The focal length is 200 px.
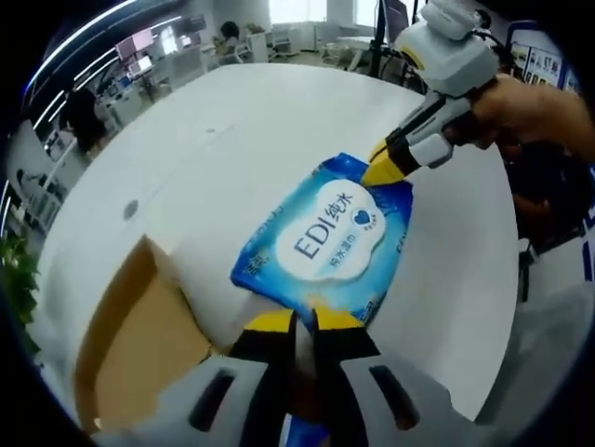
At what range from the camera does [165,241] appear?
0.672ft

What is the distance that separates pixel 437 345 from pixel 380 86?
597mm

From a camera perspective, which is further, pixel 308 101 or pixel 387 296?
pixel 308 101

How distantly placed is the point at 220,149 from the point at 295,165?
5.38 inches

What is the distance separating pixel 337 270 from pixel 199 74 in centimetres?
260.6

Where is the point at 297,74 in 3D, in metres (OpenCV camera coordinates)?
(-0.024, -0.458, 0.485)

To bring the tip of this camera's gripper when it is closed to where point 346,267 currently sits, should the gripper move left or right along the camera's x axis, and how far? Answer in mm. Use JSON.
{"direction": "right", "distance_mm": 34}

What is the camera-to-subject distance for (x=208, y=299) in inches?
6.71

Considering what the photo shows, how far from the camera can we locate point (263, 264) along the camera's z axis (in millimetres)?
150

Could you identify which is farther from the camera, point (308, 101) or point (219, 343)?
point (308, 101)

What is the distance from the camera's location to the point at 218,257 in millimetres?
194

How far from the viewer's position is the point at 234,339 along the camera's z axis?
0.151 metres

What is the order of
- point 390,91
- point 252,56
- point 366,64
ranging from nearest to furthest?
point 390,91 → point 366,64 → point 252,56

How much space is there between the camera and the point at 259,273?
146mm

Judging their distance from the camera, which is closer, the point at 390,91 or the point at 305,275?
the point at 305,275

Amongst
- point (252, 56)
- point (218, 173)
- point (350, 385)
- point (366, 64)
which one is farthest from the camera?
point (252, 56)

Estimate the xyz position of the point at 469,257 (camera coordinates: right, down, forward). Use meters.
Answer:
(0.207, 0.045, 0.178)

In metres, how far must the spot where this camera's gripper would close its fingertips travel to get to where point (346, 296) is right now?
0.035

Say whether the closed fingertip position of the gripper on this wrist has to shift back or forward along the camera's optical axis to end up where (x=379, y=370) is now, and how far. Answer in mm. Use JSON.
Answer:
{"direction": "back", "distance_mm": 74}

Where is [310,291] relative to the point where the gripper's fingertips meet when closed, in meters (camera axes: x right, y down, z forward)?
(0.007, 0.000, 0.014)

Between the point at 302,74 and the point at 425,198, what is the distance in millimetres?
522

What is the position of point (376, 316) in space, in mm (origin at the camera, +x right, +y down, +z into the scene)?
(66, 87, 159)

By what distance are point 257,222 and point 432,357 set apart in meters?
0.240

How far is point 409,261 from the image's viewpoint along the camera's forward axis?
18.4cm

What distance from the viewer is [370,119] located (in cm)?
32.2

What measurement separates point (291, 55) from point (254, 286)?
4.916 metres

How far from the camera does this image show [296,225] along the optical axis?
0.538 ft
